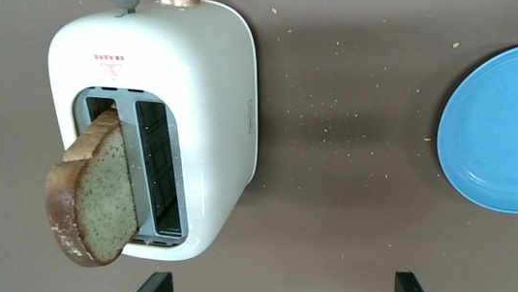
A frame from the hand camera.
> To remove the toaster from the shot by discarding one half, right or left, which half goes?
left
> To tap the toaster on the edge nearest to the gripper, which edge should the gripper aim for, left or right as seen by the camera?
right
